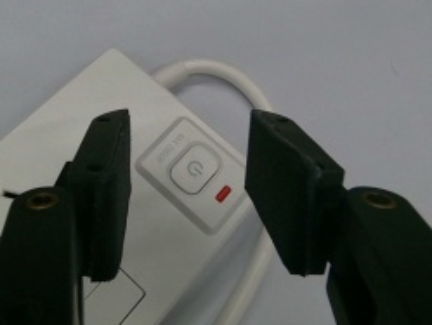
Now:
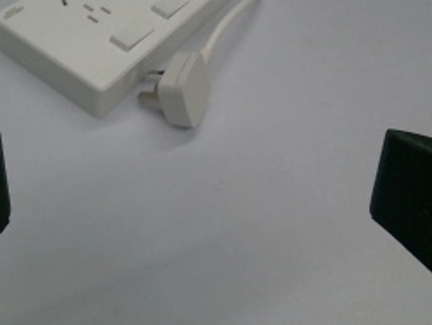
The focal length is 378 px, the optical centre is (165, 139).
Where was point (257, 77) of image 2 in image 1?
out of view
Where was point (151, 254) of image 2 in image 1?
out of view
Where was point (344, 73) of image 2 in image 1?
out of view
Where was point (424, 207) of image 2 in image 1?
on the gripper
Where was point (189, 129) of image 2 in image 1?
out of view
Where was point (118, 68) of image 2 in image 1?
out of view
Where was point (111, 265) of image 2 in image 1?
out of view
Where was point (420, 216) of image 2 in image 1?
on the gripper
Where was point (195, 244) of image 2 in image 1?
out of view
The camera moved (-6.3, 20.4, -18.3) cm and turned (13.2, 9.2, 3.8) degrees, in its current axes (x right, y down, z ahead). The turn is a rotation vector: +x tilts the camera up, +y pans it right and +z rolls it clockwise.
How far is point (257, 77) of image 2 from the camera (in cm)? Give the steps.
Same point in image 1: out of view, so can't triangulate
Estimated depth ≈ 27.1 cm
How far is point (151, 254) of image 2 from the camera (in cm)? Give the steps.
Same point in image 1: out of view, so can't triangulate
Estimated depth ≈ 18.4 cm
